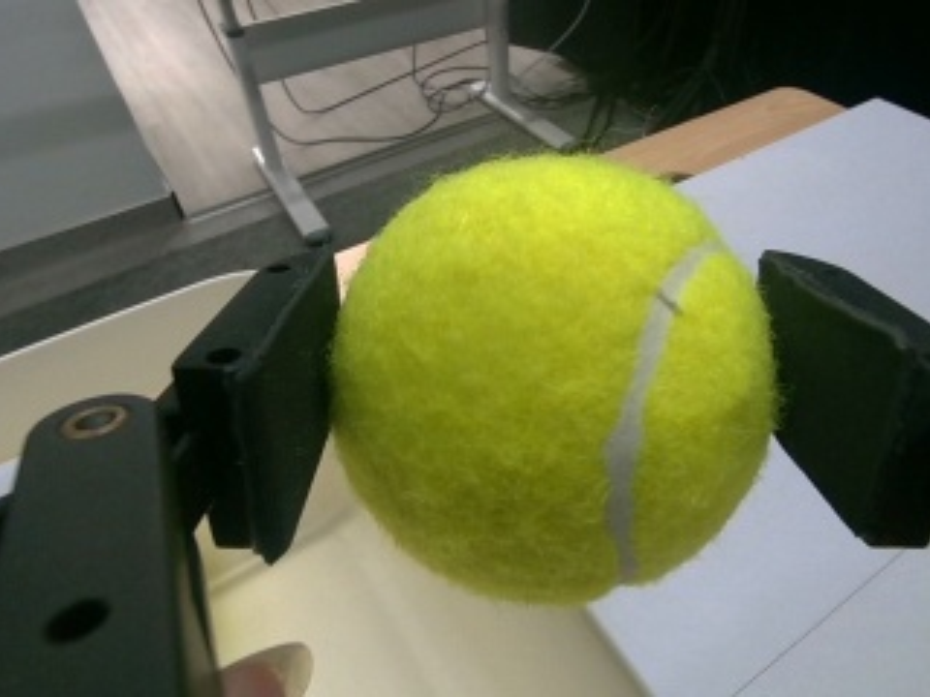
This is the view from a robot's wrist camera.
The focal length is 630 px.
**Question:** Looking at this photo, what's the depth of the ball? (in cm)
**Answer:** Around 8.2 cm

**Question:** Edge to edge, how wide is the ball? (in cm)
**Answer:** Around 6.7 cm

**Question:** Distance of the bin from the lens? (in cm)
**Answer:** Around 20.9 cm

